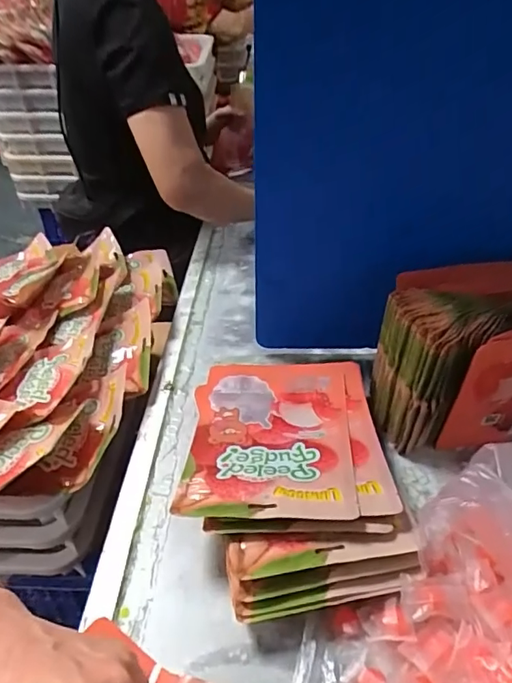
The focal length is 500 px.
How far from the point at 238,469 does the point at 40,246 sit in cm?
62.5

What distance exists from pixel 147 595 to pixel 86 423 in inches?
8.48

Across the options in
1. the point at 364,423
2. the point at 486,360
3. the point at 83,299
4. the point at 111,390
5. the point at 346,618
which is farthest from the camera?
the point at 83,299

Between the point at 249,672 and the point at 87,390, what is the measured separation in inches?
14.33

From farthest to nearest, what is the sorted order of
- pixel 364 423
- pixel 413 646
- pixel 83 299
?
1. pixel 83 299
2. pixel 364 423
3. pixel 413 646

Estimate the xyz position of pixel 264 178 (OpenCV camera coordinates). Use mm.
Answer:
(8, -152, 466)

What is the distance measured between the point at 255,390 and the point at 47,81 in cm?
115.1

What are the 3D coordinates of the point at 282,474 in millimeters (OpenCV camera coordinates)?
(24, 122, 460)

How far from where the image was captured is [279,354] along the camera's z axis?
2.235 ft

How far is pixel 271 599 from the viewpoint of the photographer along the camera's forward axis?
0.384 m

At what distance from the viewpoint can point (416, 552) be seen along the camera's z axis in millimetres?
403

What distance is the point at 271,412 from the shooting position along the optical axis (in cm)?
54.3

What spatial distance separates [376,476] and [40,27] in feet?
4.796

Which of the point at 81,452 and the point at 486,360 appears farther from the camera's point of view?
the point at 81,452

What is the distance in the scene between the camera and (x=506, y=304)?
0.494m

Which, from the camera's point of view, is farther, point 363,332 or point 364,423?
point 363,332

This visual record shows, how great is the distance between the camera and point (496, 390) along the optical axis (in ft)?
1.587

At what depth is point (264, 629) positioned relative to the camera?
402 millimetres

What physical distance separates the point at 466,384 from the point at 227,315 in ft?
1.262

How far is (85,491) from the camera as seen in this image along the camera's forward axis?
0.572 metres

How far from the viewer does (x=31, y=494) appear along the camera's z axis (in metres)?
0.534

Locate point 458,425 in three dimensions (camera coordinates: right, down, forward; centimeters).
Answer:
(21.3, 8.8, 52.8)

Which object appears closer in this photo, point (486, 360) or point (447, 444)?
point (486, 360)
